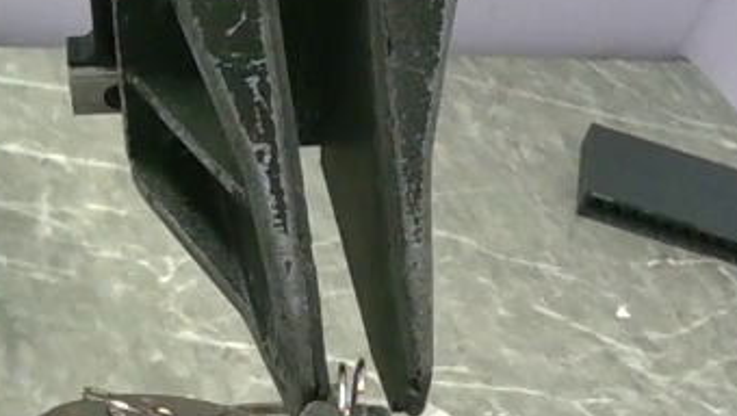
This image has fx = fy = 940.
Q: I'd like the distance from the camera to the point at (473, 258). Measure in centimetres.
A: Approximately 67.9 centimetres.
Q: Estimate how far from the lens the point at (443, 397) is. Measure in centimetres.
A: It's 57.4 centimetres away.
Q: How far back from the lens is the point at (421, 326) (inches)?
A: 6.1 inches or so.
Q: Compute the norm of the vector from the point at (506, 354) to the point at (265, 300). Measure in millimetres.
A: About 470 millimetres apart.
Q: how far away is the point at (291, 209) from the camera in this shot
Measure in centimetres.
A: Looks like 15.2 centimetres.
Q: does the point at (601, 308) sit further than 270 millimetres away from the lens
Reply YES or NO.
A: YES
